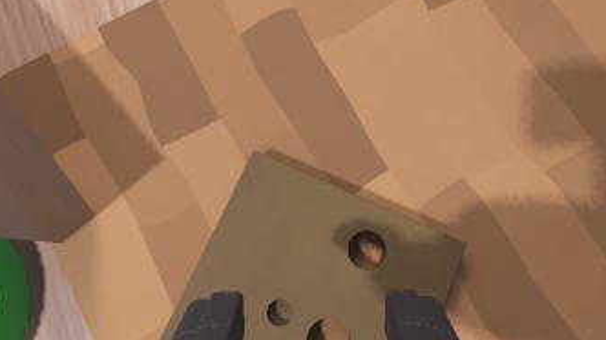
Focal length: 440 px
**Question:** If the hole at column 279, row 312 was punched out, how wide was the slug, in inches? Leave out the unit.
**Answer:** 0.5

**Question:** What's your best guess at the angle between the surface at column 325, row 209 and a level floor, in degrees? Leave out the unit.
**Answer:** 0

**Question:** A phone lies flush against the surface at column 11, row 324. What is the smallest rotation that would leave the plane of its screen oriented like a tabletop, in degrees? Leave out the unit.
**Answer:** 90

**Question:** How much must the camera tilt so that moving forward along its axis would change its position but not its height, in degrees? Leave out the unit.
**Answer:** 77

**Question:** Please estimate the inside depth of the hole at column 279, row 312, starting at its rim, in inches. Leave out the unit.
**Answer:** 0.3

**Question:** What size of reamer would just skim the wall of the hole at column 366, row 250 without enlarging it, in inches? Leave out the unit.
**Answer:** 0.8

